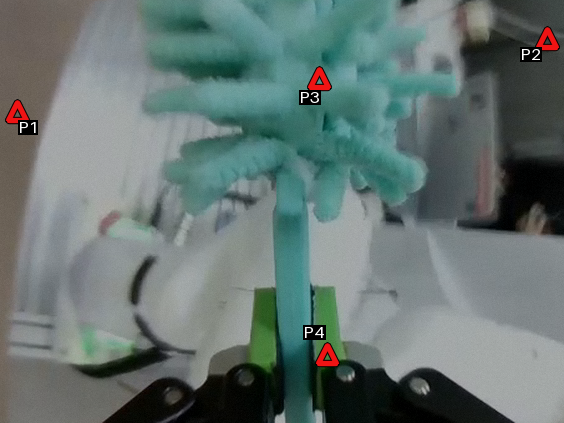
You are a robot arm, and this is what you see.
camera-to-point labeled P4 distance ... 117 millimetres.
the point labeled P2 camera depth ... 2326 millimetres.
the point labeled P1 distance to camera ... 399 millimetres.
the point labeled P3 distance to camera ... 114 millimetres.
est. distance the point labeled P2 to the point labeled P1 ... 2881 millimetres.
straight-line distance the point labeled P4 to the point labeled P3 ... 73 millimetres.
